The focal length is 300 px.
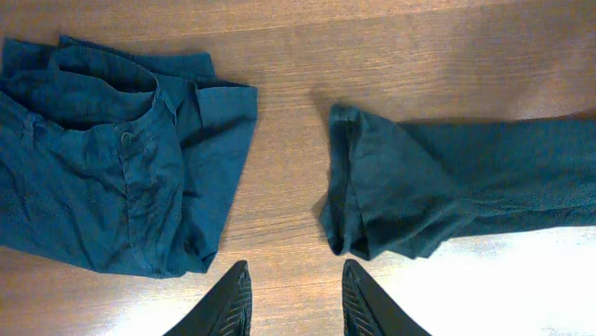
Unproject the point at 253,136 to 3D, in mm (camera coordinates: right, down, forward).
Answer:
(-58, -41, 389)

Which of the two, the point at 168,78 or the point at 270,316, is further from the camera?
the point at 270,316

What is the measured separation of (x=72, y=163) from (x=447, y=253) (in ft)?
1.548

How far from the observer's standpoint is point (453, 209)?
0.377 meters

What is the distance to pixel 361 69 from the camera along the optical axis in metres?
0.388

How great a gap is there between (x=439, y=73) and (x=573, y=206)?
0.250 meters

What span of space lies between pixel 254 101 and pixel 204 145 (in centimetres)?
8.0

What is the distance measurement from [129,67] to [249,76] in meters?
0.136

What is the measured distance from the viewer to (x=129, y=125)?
1.058ft

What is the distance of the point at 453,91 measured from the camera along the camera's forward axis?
0.391 meters

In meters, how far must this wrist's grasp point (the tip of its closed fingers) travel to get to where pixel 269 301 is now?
0.337

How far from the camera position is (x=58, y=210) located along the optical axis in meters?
0.348

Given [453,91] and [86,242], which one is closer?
[86,242]

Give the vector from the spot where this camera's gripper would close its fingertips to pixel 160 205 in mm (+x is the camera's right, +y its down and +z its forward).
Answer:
(-154, 8, 243)

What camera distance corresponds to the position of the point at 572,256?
404 millimetres

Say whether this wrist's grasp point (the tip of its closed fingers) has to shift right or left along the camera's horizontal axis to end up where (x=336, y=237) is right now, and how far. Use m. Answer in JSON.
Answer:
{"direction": "right", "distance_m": 0.049}

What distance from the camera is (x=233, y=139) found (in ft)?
1.205

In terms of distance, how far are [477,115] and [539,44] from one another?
0.123 metres

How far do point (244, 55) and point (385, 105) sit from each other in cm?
19.1

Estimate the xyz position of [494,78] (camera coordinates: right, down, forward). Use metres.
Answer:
(0.256, -0.117, 0.392)

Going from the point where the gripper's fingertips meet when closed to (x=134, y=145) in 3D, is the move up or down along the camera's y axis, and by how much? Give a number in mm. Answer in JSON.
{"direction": "up", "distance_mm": 60}

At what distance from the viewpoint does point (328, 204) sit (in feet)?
1.283

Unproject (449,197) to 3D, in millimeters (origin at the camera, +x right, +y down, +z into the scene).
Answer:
(187, 36, 373)

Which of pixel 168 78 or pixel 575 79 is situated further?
pixel 575 79

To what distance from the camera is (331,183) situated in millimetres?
392
